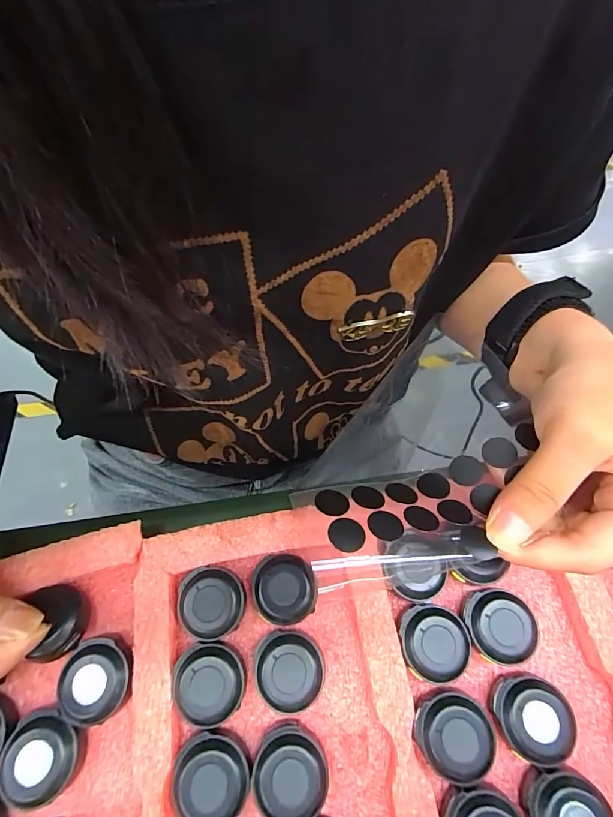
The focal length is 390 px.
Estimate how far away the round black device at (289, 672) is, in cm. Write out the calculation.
Edge pixels: (288, 630), (288, 714)
Actual span ~ 3.6 cm
Span in the image = 714 - 630 = 84 px
Depth = focal length * actual span / span in the image = 390 * 3.6 / 84 = 16.7 cm
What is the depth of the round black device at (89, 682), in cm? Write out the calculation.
Edge pixels: (94, 637), (94, 725)
Actual span ~ 3.7 cm
Span in the image = 725 - 637 = 88 px
Depth = focal length * actual span / span in the image = 390 * 3.7 / 88 = 16.4 cm
